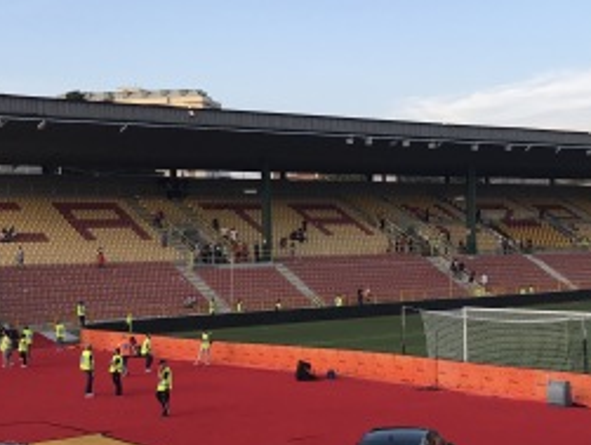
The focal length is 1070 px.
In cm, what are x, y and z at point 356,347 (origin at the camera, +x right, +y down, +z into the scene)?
(248, 504, 4298)

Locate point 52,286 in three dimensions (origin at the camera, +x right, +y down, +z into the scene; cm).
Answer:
(-1197, 316, 5361)

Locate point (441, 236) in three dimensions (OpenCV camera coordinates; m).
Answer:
(10.02, 0.97, 72.81)

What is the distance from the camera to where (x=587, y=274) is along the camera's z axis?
231 feet

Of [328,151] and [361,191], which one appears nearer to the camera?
[328,151]

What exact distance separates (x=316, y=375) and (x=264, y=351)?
11.3 feet

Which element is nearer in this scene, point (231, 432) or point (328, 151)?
point (231, 432)

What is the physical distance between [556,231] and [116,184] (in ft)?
107

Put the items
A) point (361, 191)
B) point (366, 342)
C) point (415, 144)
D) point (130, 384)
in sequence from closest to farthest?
point (130, 384) → point (366, 342) → point (415, 144) → point (361, 191)

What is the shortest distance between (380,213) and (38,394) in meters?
45.3

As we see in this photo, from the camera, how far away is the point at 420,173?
77.1m

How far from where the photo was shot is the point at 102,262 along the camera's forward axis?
5796 cm

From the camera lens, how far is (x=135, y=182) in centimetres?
6879

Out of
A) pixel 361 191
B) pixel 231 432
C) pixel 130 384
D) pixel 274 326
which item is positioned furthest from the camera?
pixel 361 191

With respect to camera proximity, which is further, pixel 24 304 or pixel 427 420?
pixel 24 304

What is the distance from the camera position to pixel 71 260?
57.6 meters

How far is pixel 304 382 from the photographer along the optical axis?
32.7m

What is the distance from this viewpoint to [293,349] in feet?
118

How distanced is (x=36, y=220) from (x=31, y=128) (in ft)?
35.5

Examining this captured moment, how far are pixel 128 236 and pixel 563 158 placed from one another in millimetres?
30625

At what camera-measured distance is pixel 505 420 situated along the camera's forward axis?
25687 millimetres

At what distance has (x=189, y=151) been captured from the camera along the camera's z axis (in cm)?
6178

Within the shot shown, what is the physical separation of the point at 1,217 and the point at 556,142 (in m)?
34.5
